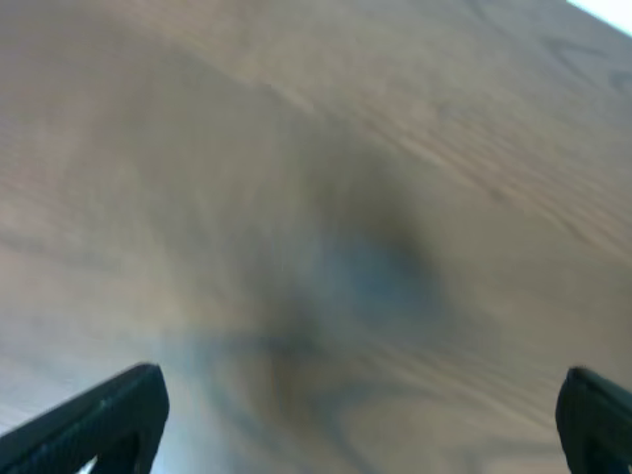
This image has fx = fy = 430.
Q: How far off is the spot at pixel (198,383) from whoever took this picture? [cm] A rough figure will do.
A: 27 cm
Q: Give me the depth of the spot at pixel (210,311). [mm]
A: 291 mm
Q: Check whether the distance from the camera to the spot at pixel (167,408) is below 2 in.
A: nope
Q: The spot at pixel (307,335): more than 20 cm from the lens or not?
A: yep
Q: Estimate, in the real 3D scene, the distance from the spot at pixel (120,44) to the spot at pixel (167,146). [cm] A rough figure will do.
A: 10 cm
